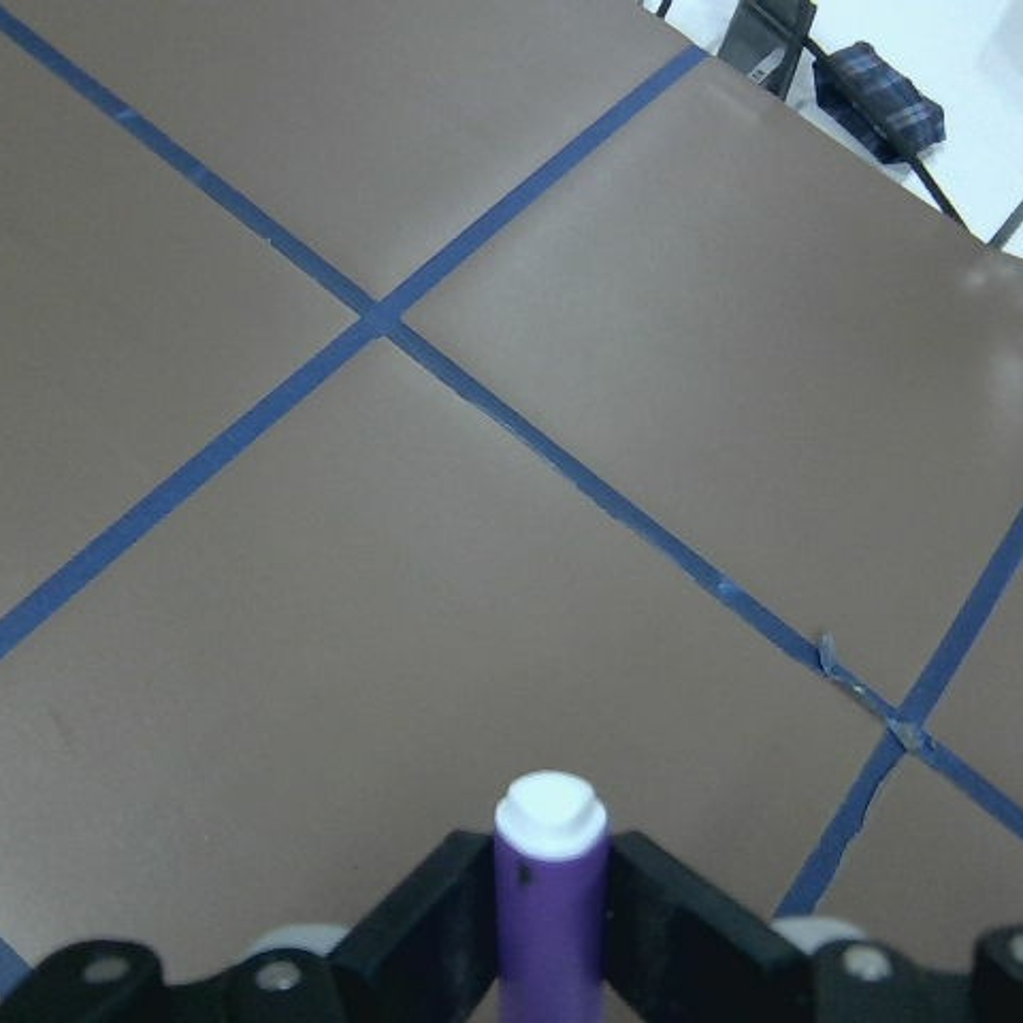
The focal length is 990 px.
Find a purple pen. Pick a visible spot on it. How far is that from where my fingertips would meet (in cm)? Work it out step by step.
Where the fingertips would meet: pixel (542, 869), depth ~ 16.0 cm
Purple pen: pixel (546, 896), depth ~ 13.4 cm
Ahead = object depth - fingertip depth = 13.4 - 16.0 = -2.6 cm
Right of the fingertips ~ -0.1 cm
Down from the fingertips ~ -0.6 cm
Straight-line distance = sqrt(ahead**2 + right**2 + down**2) = sqrt((-2.6)**2 + (-0.1)**2 + (-0.6)**2) = 2.7 cm
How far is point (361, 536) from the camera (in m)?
0.345
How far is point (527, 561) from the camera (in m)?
0.352
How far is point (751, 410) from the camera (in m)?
0.397
